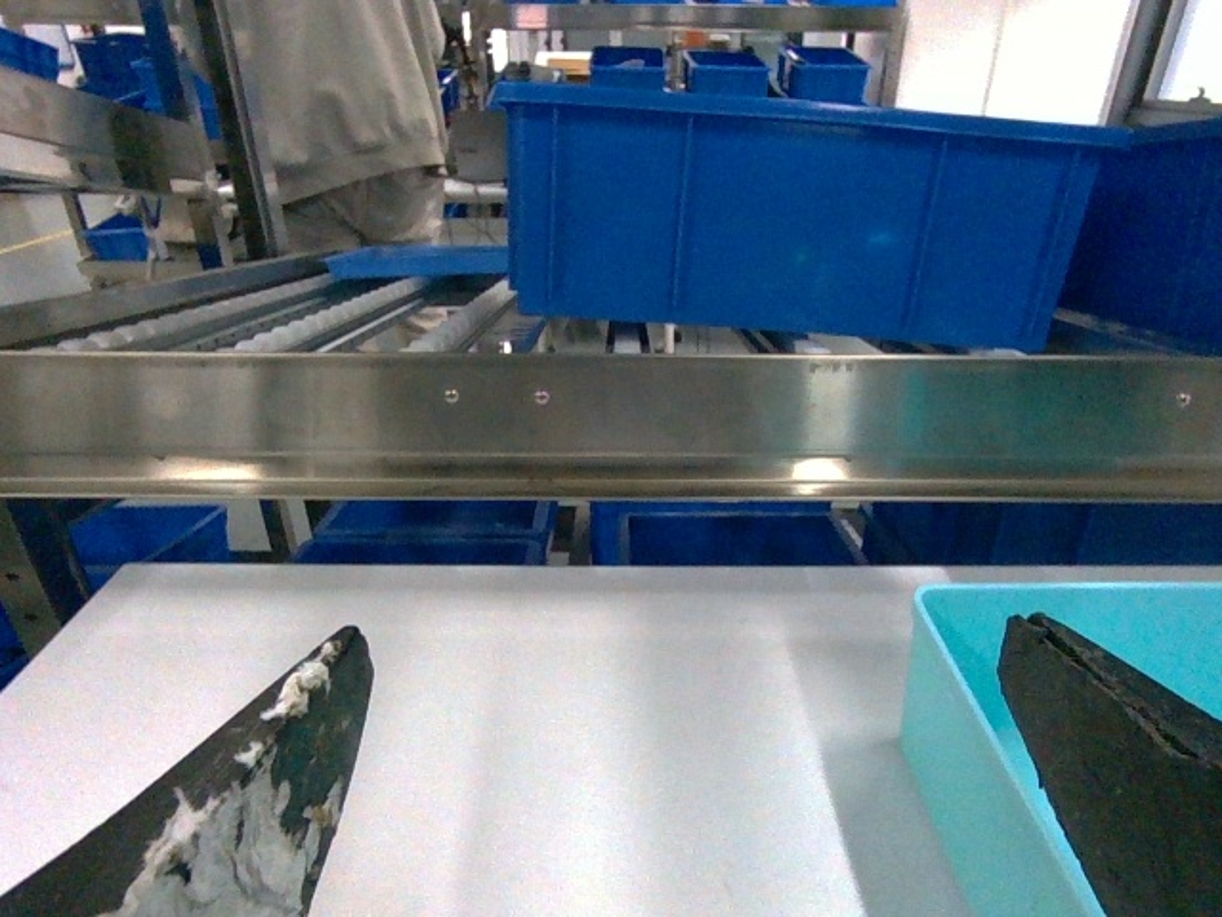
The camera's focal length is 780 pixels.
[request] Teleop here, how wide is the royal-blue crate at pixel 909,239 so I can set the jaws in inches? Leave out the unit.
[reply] 7
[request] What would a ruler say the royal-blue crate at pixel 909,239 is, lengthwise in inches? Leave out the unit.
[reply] 17
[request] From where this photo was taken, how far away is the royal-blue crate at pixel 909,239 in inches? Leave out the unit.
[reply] 24
